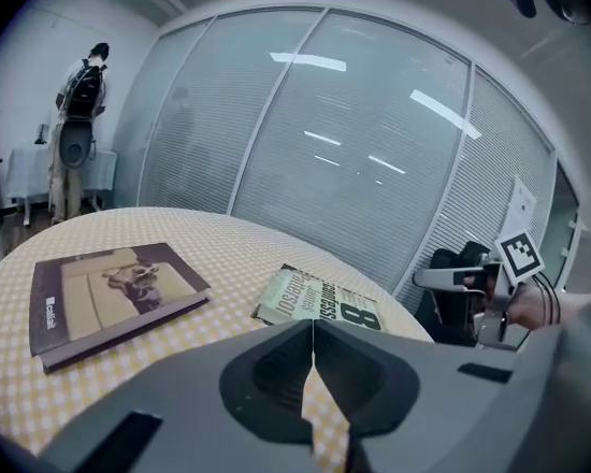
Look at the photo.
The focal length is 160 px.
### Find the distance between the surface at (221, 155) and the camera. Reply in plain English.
Around 917 mm.

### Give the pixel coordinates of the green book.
(321, 303)

